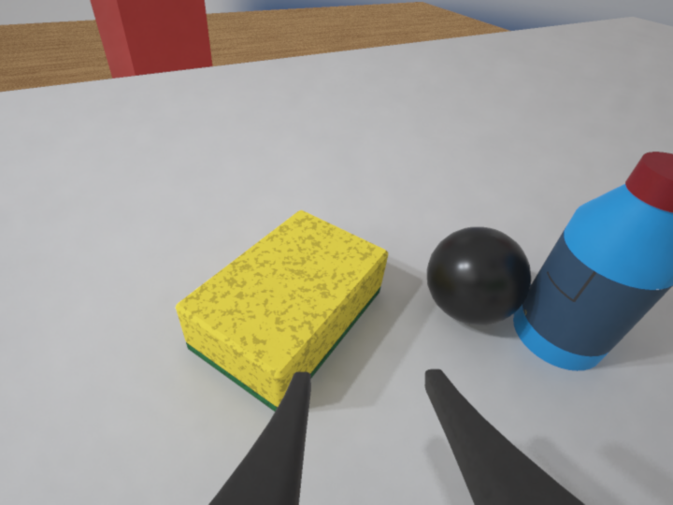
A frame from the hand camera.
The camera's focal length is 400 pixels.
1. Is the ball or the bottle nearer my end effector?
the ball
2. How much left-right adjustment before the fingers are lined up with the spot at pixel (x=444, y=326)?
right by 5.7 centimetres
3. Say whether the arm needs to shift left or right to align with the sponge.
left
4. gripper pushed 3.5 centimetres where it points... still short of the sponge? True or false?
true
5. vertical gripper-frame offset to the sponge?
up by 0.2 centimetres
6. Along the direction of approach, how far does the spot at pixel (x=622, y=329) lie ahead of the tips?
approximately 7.1 centimetres
